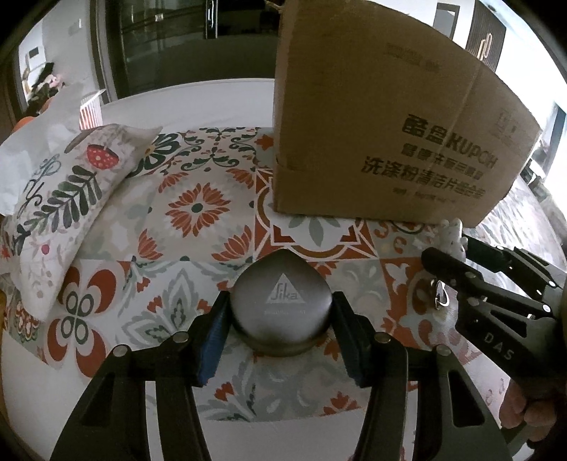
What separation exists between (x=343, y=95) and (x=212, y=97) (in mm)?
341

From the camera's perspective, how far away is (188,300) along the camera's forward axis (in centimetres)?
12.3

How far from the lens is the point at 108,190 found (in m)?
0.15

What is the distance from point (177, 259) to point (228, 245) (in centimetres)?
3.8

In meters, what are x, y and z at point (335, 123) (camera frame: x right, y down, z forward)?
(0.028, -0.061, 0.099)

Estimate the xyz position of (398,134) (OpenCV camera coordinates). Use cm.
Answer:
(6.7, -6.1, 10.1)

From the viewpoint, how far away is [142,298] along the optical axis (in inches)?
4.71

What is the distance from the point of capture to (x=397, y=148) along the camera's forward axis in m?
0.11

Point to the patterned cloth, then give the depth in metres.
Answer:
(198, 213), 0.163 metres

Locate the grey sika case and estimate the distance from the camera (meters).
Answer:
(282, 305), 0.098 meters

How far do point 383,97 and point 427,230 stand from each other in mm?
139

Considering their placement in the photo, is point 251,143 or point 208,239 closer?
point 208,239

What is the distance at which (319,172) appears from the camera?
0.13 meters

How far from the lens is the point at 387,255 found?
0.15 m

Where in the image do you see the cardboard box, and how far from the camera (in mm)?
[389,117], 93 mm

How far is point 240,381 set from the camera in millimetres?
100

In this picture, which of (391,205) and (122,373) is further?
(391,205)

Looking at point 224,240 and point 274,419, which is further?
point 224,240

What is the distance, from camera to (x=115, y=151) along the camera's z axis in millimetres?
151

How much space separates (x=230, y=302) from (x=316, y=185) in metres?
0.09

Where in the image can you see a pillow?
(57, 213)
